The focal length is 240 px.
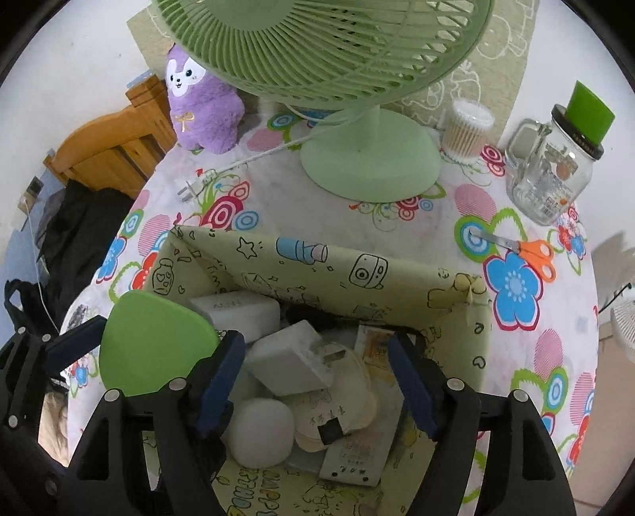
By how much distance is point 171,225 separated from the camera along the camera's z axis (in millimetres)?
274

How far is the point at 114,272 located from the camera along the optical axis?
26.3 centimetres

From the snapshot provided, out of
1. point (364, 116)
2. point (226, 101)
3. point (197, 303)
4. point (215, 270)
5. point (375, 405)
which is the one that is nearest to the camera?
point (375, 405)

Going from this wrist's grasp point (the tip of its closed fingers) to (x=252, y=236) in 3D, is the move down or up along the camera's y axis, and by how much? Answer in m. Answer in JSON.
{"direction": "up", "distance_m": 0.055}

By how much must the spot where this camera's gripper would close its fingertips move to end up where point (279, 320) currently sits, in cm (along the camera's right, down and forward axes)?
(-2.8, 0.0, 4.9)

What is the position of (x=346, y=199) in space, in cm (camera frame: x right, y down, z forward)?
(3.3, -7.7, 25.0)

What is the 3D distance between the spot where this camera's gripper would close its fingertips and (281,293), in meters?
0.049

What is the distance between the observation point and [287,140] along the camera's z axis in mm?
305

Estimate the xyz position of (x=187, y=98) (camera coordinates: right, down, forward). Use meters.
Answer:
(-0.172, -0.231, 0.232)

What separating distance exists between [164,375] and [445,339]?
0.155 meters

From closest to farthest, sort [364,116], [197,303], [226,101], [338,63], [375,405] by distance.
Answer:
[338,63], [375,405], [197,303], [364,116], [226,101]

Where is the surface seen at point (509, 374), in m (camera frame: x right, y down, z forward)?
(0.178, 0.094, 0.156)

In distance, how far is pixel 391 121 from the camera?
0.261 metres

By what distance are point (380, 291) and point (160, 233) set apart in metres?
0.288

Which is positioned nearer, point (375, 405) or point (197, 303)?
point (375, 405)

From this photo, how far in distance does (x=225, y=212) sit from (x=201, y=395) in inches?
9.36

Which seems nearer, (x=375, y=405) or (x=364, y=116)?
(x=375, y=405)

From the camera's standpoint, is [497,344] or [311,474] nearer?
[311,474]

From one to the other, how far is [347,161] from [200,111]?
0.697ft

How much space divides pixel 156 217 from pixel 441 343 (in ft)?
1.175

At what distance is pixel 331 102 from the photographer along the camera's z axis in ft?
0.481

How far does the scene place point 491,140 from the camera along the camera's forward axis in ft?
0.856

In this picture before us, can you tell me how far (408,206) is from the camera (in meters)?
0.237

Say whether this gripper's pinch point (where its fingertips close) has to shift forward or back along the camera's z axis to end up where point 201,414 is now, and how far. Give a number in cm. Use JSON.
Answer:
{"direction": "back", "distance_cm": 6.6}

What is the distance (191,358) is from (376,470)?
0.144m

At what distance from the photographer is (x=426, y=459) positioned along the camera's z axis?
0.089 meters

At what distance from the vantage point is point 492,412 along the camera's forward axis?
0.057m
